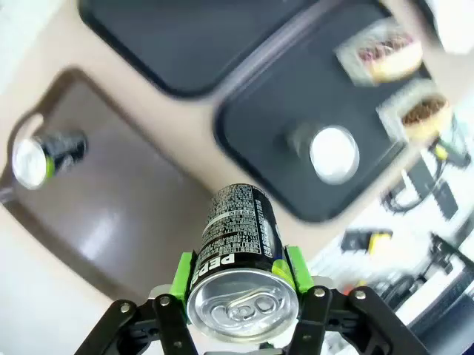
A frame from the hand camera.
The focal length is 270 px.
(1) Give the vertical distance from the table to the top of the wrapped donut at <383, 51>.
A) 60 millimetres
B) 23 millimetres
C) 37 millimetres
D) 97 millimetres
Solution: D
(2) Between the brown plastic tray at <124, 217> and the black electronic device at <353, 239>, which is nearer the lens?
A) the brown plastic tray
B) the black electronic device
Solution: A
